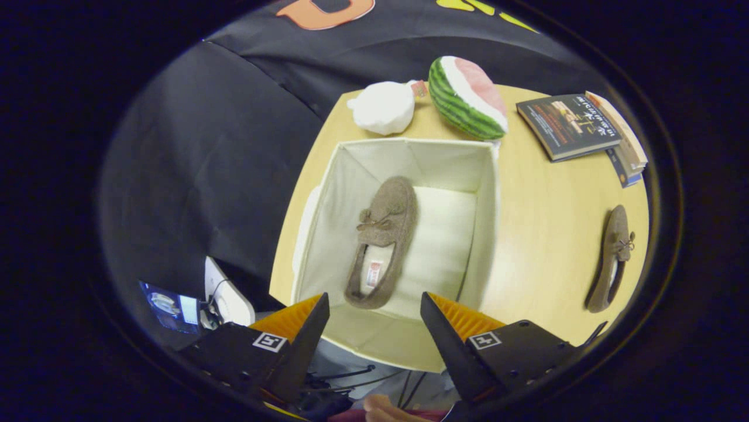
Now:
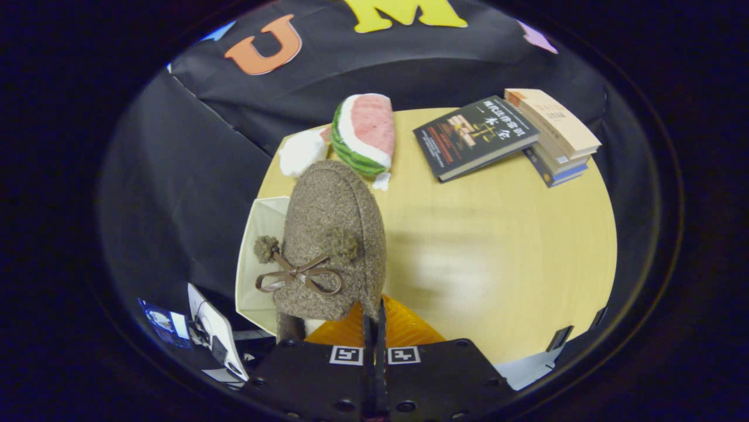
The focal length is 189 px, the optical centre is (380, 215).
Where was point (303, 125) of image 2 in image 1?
[367, 84]
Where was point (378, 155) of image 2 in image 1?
[499, 118]
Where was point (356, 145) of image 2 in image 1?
[474, 102]
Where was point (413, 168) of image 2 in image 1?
[520, 142]
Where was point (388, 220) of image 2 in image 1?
[503, 188]
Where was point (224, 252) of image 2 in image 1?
[255, 222]
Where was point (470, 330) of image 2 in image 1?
[558, 322]
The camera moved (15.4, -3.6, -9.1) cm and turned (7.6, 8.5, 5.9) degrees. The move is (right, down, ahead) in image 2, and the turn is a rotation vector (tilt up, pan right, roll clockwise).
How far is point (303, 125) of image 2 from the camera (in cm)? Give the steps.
Match in image 1: (367, 84)
Lens distortion: too large to triangulate
Estimated depth: about 73.0 cm
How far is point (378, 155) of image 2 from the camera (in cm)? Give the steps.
Match in image 1: (499, 118)
Lens distortion: too large to triangulate
Estimated depth: about 37.0 cm
